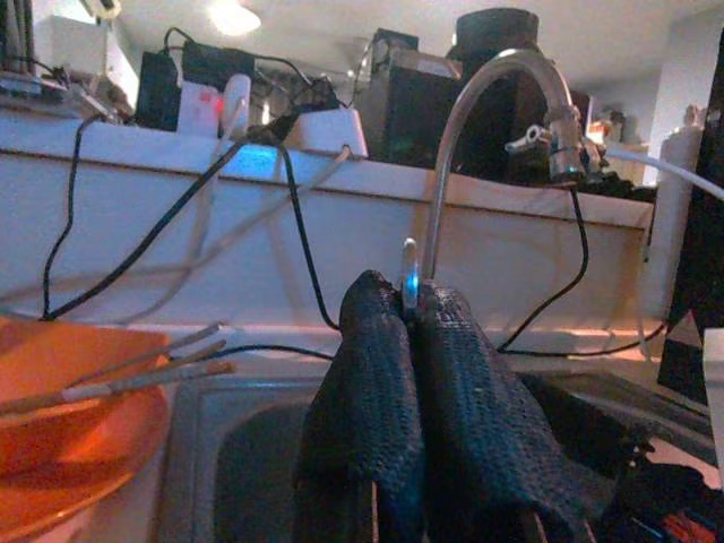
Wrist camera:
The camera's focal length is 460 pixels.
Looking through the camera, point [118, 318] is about 18.5 inches away.
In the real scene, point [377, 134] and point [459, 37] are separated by 9.2 inches, point to point.
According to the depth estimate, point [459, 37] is 28.2 inches from the camera.
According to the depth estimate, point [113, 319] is 18.4 inches from the camera.
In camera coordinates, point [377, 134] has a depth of 25.3 inches.
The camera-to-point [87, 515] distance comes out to 10.3 inches.
